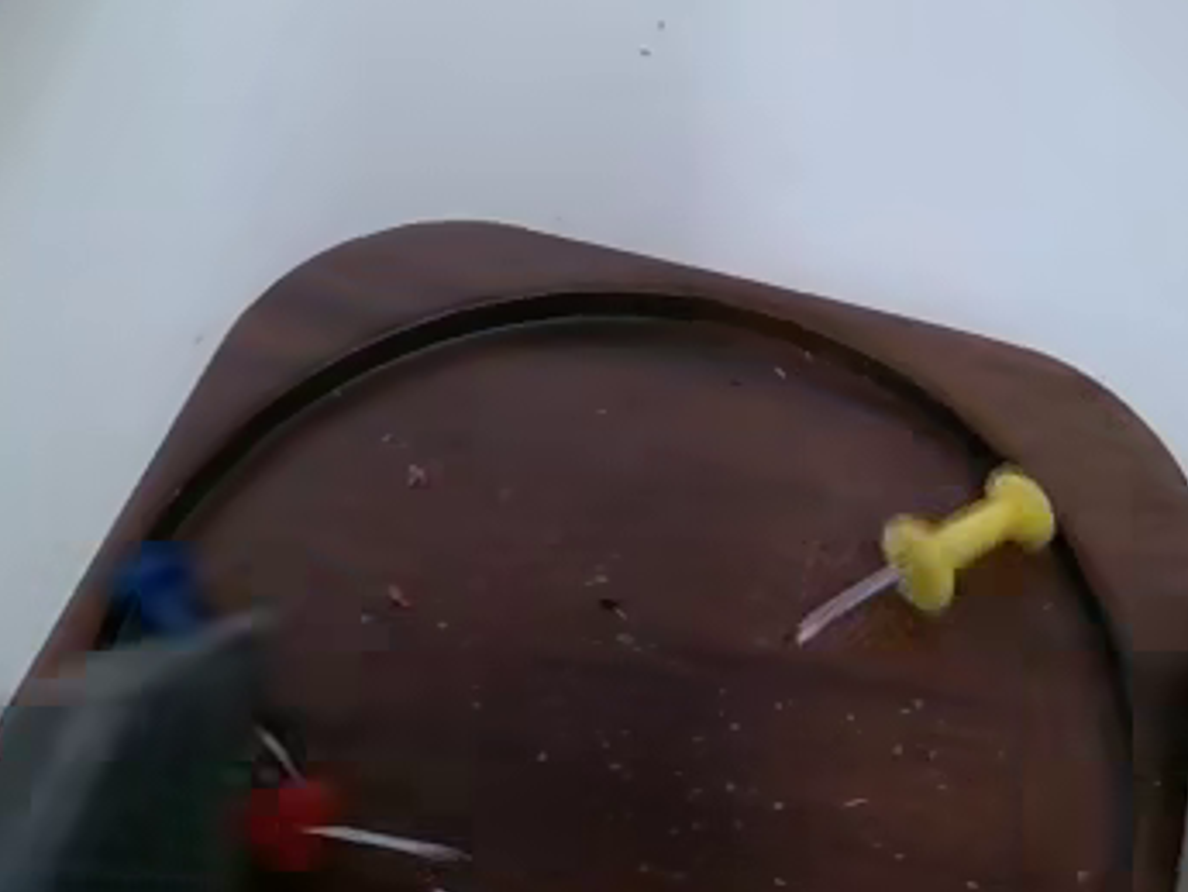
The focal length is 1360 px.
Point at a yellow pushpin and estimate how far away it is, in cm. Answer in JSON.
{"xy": [965, 538], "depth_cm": 10.7}
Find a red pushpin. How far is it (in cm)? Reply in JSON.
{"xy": [294, 821], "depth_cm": 10.2}
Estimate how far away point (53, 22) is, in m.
0.17
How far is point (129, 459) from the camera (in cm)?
13.2
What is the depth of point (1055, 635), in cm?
10.6
